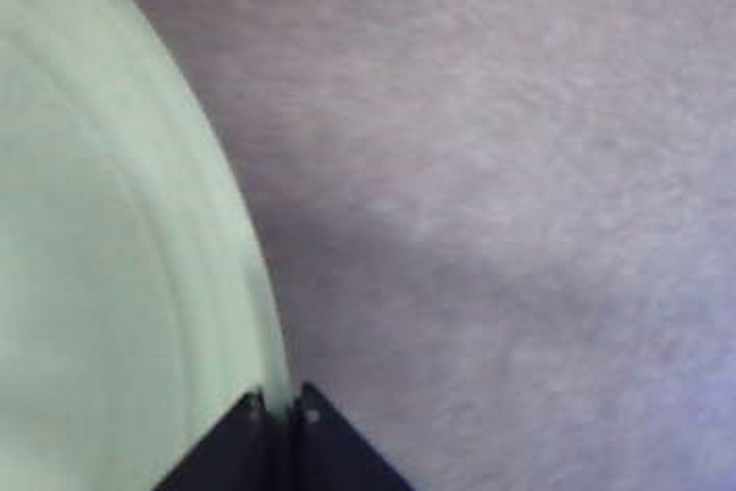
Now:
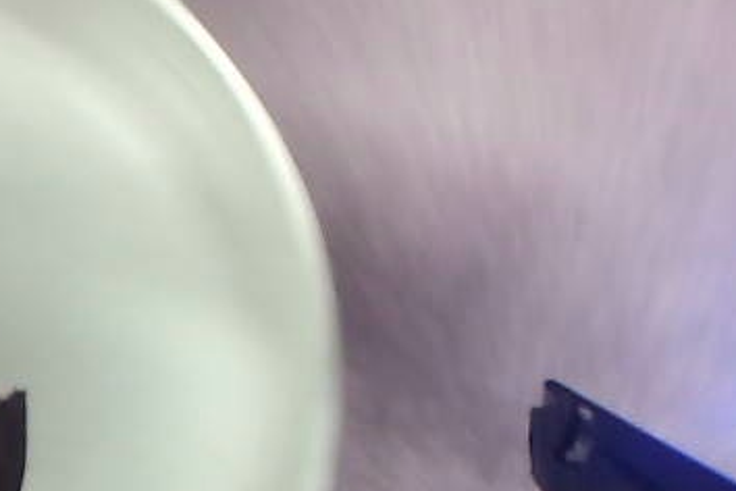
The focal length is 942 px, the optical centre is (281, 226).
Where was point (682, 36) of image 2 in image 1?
out of view
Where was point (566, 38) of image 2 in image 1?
out of view
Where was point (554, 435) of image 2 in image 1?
on the gripper
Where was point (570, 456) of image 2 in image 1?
on the gripper
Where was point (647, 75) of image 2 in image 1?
out of view
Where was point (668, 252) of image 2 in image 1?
out of view
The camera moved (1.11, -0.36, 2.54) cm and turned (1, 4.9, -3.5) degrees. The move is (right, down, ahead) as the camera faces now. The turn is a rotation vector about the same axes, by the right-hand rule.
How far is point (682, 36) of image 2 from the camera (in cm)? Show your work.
In image 1: out of view, so can't triangulate
Depth by eye ≈ 19.6 cm
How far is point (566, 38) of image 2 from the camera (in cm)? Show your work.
In image 1: out of view, so can't triangulate
Depth by eye ≈ 20.0 cm
